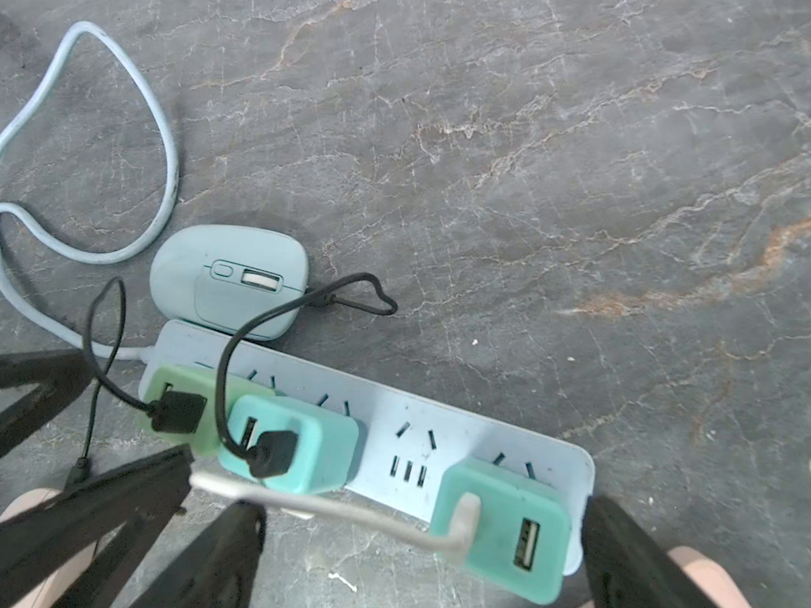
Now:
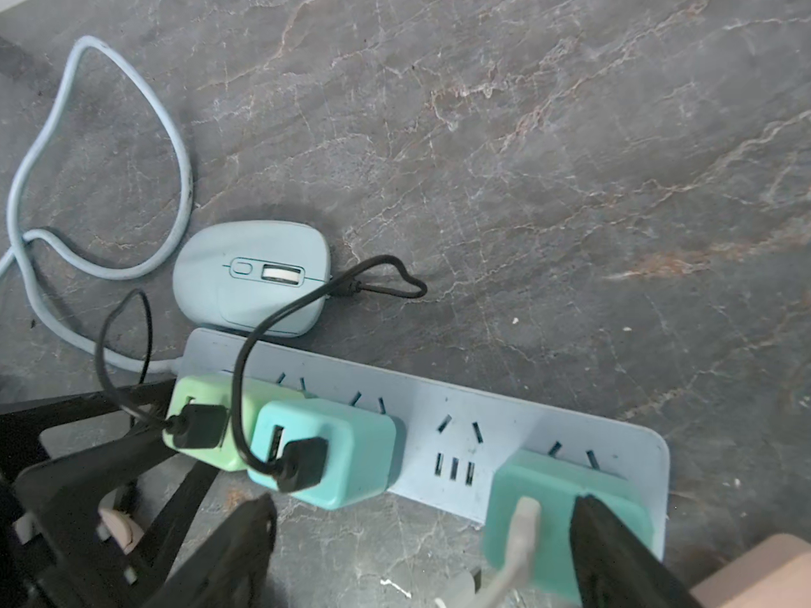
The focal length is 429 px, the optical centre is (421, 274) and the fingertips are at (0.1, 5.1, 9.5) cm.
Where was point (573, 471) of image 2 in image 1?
[513, 479]
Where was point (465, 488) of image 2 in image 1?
[416, 489]
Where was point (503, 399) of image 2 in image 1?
[458, 411]
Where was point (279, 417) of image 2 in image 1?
[252, 409]
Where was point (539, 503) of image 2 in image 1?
[480, 499]
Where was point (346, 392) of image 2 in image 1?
[314, 393]
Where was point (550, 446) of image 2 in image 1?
[495, 456]
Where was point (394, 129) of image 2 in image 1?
[380, 153]
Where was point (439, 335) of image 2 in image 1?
[405, 349]
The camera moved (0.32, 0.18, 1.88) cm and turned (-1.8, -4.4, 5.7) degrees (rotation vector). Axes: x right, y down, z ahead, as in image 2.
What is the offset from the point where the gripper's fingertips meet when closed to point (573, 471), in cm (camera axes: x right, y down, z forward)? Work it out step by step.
Same point in image 1: (513, 479)
Lens distortion: small, but non-square pixels can throw off triangulation
Depth ≈ 12.8 cm
Right of the camera ≈ 4.5 cm
Down from the camera ≈ 5.5 cm
From the fingertips = (right, down, depth) − fingertips = (4.5, 5.5, 12.8) − (0.1, 5.1, 9.5) = (4.4, 0.4, 3.3) cm
If I closed now, would that point be between the fingertips? no
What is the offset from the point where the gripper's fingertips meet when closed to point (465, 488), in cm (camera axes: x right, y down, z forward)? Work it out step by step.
Same point in image 1: (416, 489)
Lens distortion: small
Without the rotation = (416, 489) rotated by (1.8, 4.4, -5.7) degrees = (469, 471)
Shift in y = 471 − 488 = -17 px
Pixels from centre = 471 − 274 = 197 px
Depth = (focal length × move down − pixels from centre × move ahead) / shift = (429 × 0.18 − 197 × 1.88) / (-17) = (77.22 − 370.36) / (-17) = -293.14 / (-17) = 17.2 cm
Right of the camera ≈ 1.7 cm
Down from the camera ≈ 8.0 cm
From the fingertips = (right, down, depth) − fingertips = (1.7, 8.0, 17.2) − (0.1, 5.1, 9.5) = (1.6, 2.9, 7.7) cm
If I closed now, would that point be between the fingertips? no
